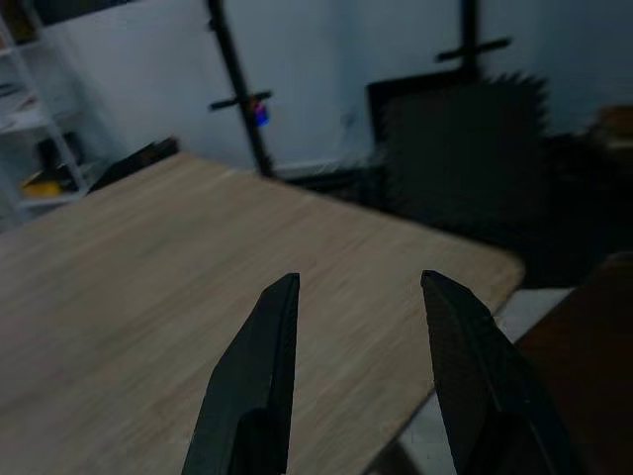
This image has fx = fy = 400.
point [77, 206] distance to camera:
0.720 m.
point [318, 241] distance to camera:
0.427 m.
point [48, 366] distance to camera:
0.371 m.
